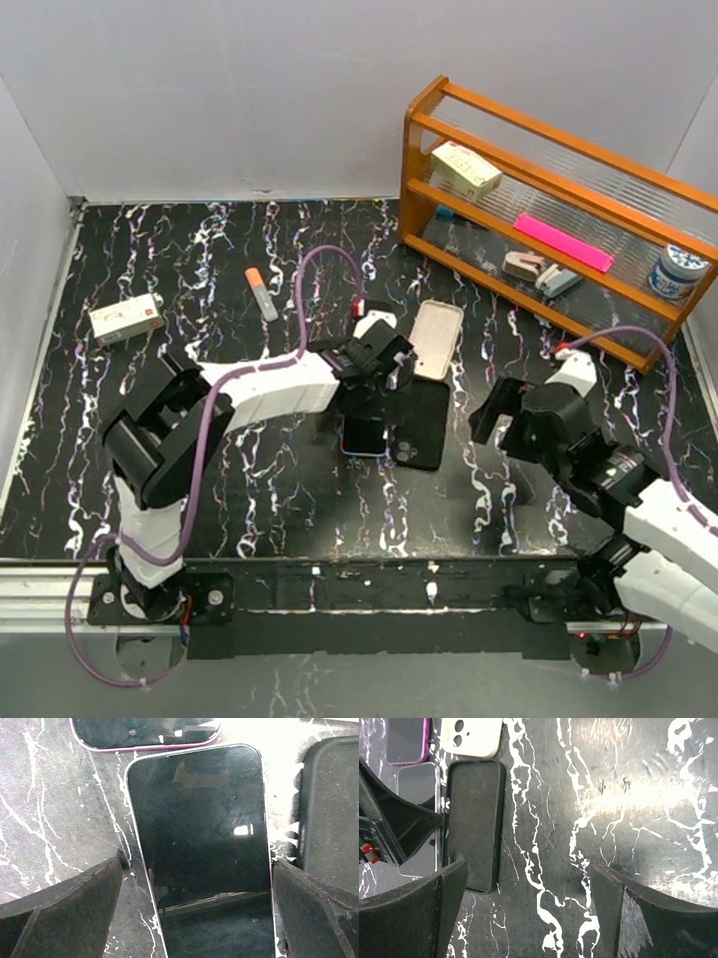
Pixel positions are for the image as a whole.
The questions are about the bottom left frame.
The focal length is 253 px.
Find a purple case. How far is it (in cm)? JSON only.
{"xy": [144, 718], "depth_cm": 11.6}
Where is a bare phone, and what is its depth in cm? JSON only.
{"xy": [203, 855], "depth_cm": 14.2}
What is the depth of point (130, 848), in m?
0.146
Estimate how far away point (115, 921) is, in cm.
16.3
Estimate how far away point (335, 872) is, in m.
0.153
